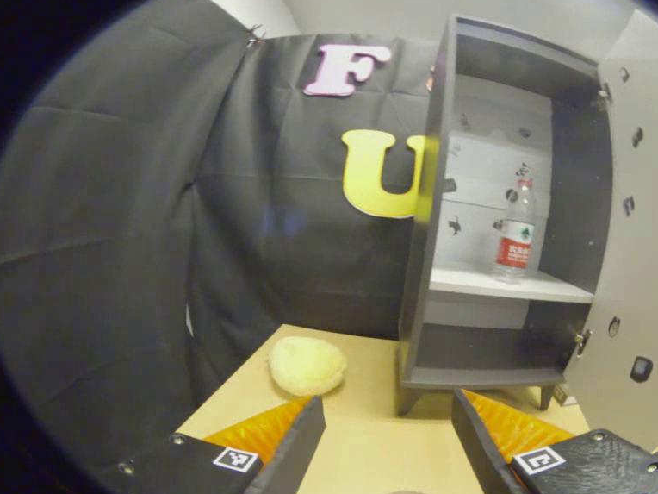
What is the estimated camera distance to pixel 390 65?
2.729ft

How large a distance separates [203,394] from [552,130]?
5.132 ft

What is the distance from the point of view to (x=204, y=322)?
90.3 centimetres

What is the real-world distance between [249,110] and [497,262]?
0.978 metres

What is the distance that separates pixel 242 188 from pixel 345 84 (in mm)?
565

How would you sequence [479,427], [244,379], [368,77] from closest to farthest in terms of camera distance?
[479,427] < [244,379] < [368,77]

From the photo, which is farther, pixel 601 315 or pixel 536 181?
pixel 536 181

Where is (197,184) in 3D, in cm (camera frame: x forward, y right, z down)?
(88.2, -47.8, -25.0)

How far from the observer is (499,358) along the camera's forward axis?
18.73 inches

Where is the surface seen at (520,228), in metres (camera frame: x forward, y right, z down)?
(0.419, 0.350, -0.044)

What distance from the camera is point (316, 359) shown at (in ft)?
1.748

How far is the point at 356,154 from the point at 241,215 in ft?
1.412

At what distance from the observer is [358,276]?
849 mm

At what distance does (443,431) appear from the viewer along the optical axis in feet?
1.330

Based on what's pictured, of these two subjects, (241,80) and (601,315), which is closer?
(601,315)

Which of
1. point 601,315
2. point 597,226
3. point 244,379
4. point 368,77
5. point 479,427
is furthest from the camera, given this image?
point 368,77

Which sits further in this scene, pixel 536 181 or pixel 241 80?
pixel 241 80

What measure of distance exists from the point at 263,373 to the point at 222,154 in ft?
2.596

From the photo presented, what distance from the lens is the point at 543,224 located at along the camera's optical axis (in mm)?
597

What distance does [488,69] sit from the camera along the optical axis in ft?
1.688

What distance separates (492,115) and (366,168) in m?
0.432

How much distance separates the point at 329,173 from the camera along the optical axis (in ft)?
2.786

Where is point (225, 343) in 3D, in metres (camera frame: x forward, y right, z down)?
(0.933, -0.410, 0.396)
